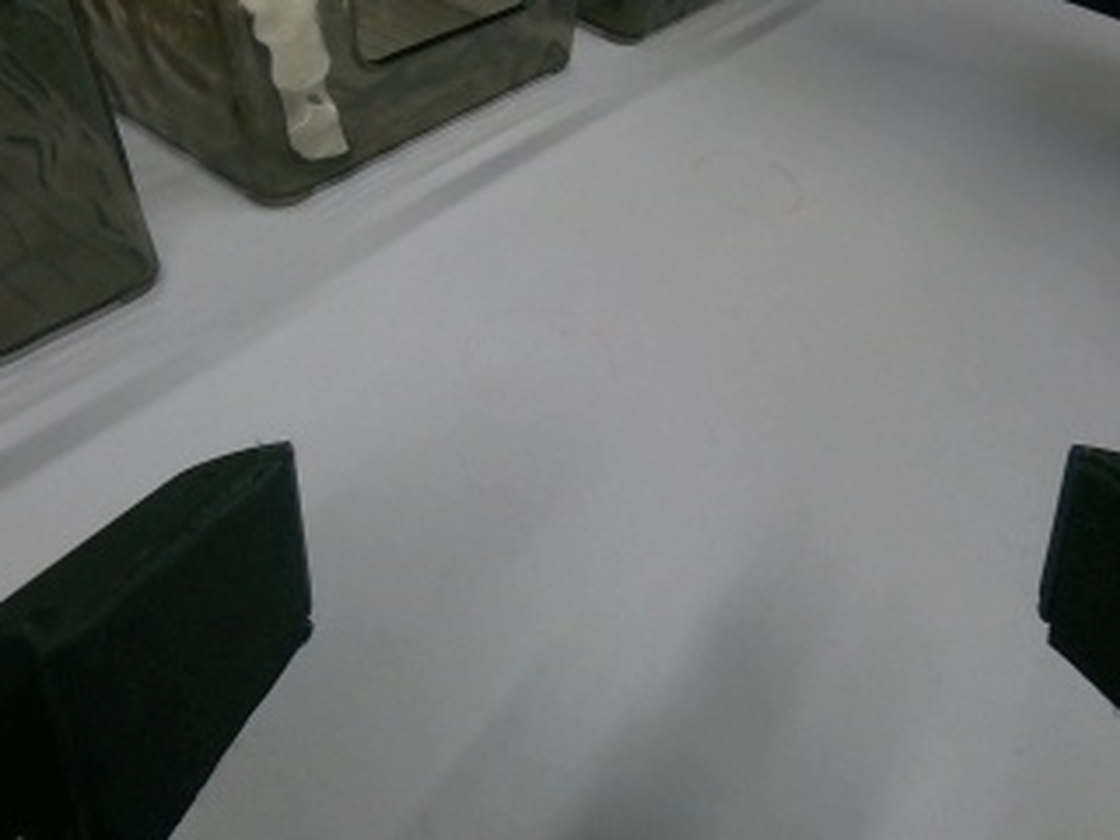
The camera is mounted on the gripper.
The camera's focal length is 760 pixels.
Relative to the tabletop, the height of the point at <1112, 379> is 0.0 inches.
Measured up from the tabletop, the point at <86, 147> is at 1.7 inches.
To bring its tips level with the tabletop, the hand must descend 2.3 inches.
